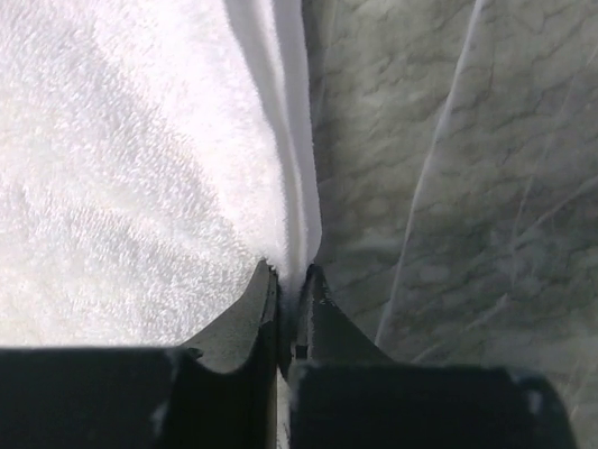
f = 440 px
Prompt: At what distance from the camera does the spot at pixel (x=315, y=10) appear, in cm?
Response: 13.8 cm or so.

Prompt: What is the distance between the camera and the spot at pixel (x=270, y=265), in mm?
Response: Around 145 mm.

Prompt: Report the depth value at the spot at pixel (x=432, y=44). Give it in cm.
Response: Somewhere near 13.5 cm.

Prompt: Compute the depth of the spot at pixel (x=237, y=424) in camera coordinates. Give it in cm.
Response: It's roughly 6.3 cm from the lens.

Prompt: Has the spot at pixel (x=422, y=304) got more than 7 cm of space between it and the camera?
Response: Yes

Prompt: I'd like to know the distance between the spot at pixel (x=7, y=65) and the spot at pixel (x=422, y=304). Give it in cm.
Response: It's about 16.9 cm.

